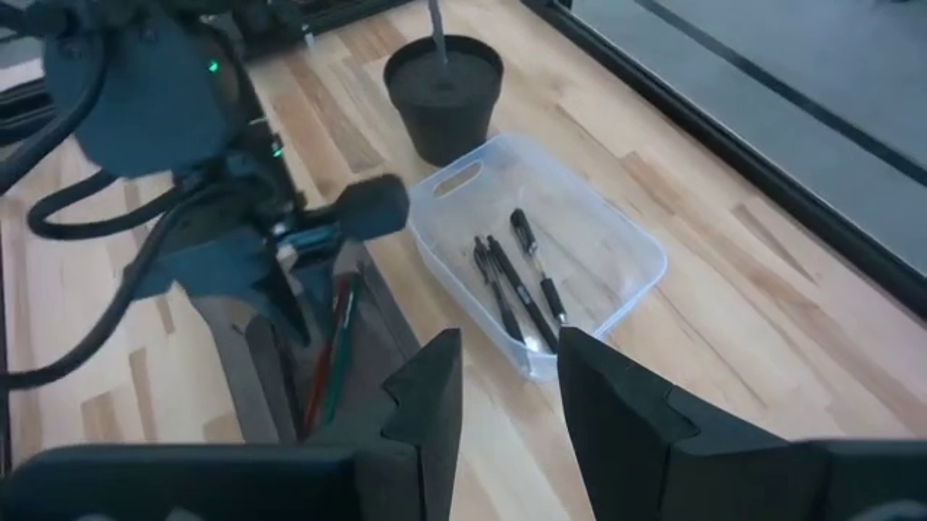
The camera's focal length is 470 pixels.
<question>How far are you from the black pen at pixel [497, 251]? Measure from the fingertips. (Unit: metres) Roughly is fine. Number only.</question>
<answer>0.35</answer>
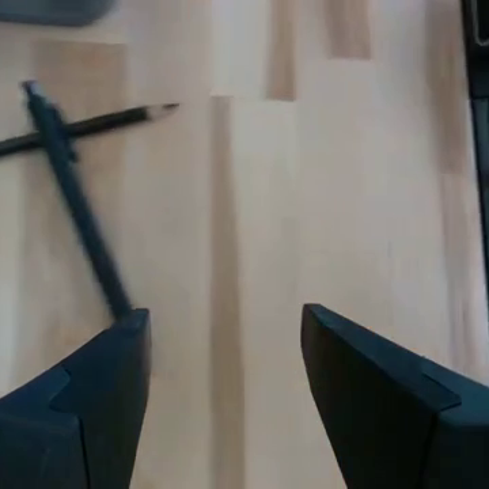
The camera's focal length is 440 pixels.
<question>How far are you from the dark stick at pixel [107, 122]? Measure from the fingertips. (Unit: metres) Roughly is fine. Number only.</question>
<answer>0.15</answer>
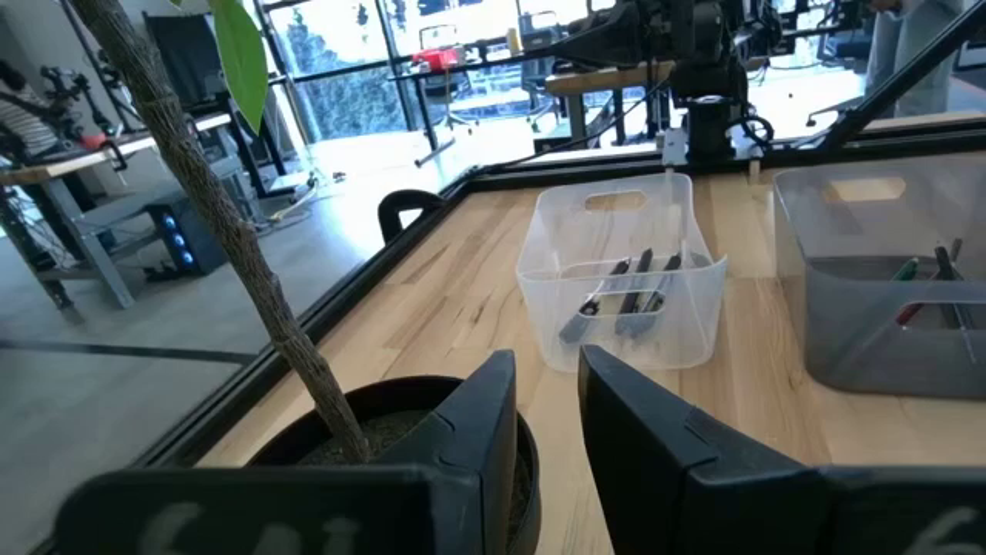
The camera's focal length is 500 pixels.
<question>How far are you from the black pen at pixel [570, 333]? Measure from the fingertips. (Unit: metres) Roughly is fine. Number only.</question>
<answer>0.25</answer>
